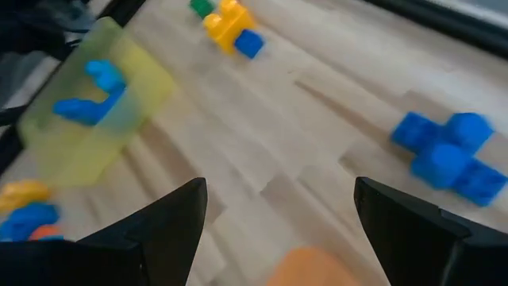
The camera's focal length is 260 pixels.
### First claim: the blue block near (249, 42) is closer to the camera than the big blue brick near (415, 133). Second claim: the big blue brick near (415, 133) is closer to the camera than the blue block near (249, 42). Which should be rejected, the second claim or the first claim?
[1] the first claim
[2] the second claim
[1] the first claim

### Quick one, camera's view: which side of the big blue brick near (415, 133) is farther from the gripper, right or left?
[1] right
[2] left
[1] right

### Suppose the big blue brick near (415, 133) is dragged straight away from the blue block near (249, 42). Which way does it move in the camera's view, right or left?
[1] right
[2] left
[1] right

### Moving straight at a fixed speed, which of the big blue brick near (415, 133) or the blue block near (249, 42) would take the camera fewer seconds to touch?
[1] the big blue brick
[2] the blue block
[1] the big blue brick

